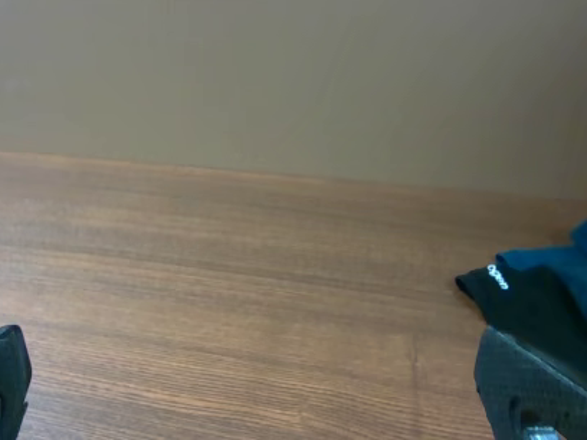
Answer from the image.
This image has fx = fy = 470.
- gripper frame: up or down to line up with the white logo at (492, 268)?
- down
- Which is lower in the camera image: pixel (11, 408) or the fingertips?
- pixel (11, 408)
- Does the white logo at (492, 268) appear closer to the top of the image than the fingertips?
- yes
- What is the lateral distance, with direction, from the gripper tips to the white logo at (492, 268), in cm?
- 20.4 cm right
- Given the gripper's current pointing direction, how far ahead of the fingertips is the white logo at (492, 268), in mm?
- 277 mm
